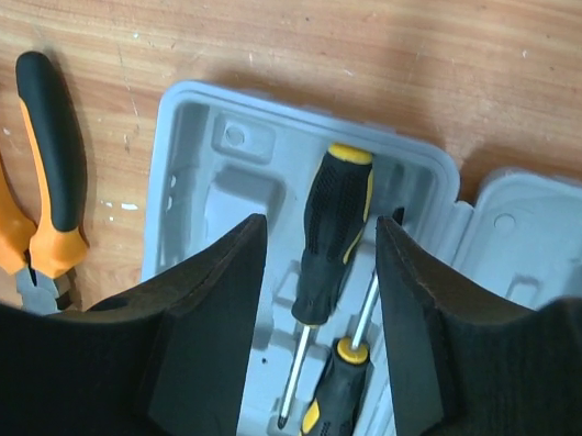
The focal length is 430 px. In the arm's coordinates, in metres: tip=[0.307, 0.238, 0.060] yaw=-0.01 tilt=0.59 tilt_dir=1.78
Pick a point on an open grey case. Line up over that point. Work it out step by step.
Open grey case: pixel (193, 130)
Spot straight below the gripper: (328, 208)
Error right in the picture ≈ -0.058 m
Error up in the picture ≈ 0.027 m
Picture right, in the arm's axes = (cos(yaw), sin(yaw)) = (cos(-0.01), sin(-0.01)) = (1.000, -0.010)
Picture up, in the arm's axes = (-sin(yaw), cos(yaw)) = (0.010, 1.000)
Move = error right × picture right + error up × picture up = -0.058 × (1.000, -0.010) + 0.027 × (0.010, 1.000) = (-0.058, 0.028) m
Target = tip + move = (0.307, 0.238) + (-0.058, 0.028) = (0.249, 0.266) m
Distance to move = √((-0.058)² + 0.028²) = 0.064 m
Lined up before the move (within 0.02 m)? 0.064 ≥ 0.02, so no
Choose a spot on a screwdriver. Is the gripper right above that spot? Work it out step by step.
Screwdriver: pixel (333, 228)
Spot straight below the gripper: (328, 208)
Error right in the picture ≈ 0.002 m
Error up in the picture ≈ -0.008 m
Picture right, in the arm's axes = (cos(yaw), sin(yaw)) = (cos(-0.01), sin(-0.01)) = (1.000, -0.010)
Picture up, in the arm's axes = (-sin(yaw), cos(yaw)) = (0.010, 1.000)
Move = error right × picture right + error up × picture up = 0.002 × (1.000, -0.010) + (-0.008) × (0.010, 1.000) = (0.002, -0.008) m
Target = tip + move = (0.307, 0.238) + (0.002, -0.008) = (0.309, 0.230) m
Distance to move = √(0.002² + (-0.008)²) = 0.008 m
Lined up (within 0.02 m)? 0.008 < 0.02, so yes
